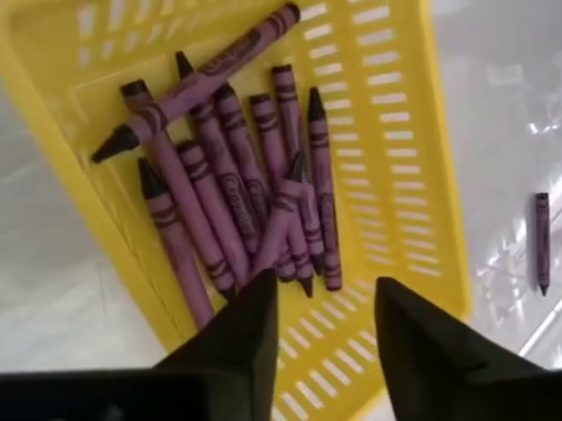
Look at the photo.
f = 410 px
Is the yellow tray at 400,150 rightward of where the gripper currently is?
yes
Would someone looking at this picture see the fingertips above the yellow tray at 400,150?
no
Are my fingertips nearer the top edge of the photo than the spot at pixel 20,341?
yes
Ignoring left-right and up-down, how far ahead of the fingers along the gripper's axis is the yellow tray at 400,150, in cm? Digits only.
5.9
